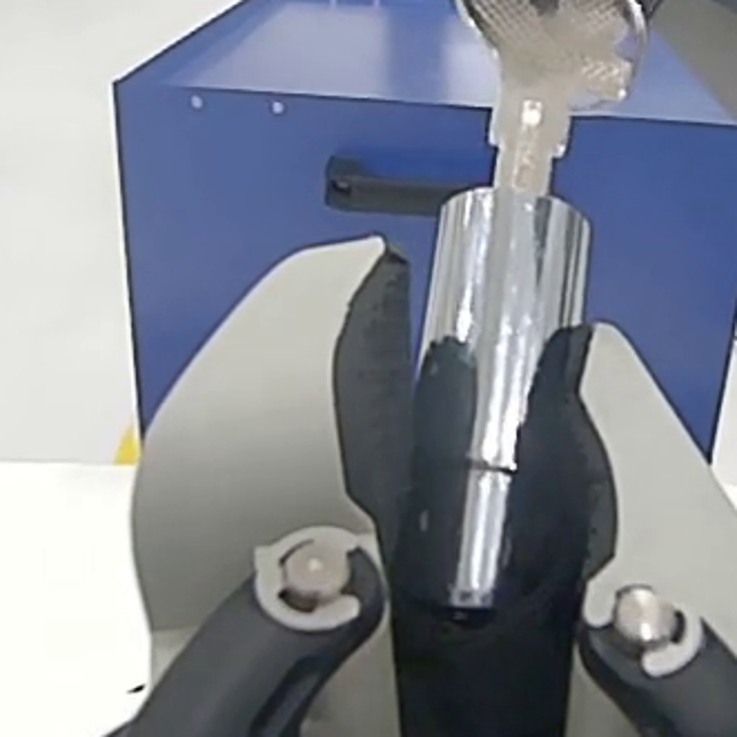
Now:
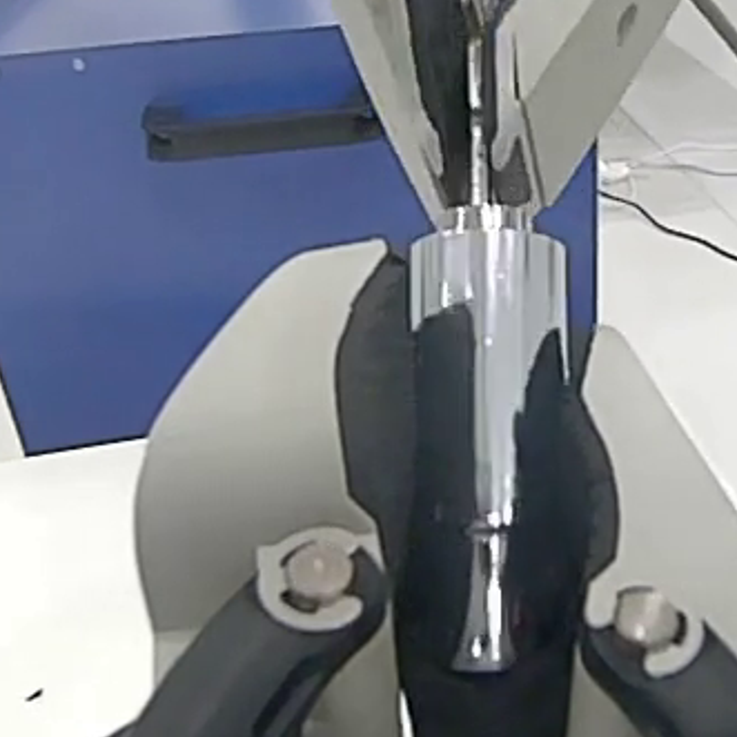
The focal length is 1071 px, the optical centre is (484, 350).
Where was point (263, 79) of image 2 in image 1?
[434, 148]
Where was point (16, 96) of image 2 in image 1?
[216, 127]
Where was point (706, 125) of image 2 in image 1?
out of view
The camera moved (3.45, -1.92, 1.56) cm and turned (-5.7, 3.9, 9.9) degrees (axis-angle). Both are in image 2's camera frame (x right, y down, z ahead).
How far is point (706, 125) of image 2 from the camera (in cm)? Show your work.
Match in image 1: out of view, so can't triangulate
Depth by eye ≈ 275.2 cm
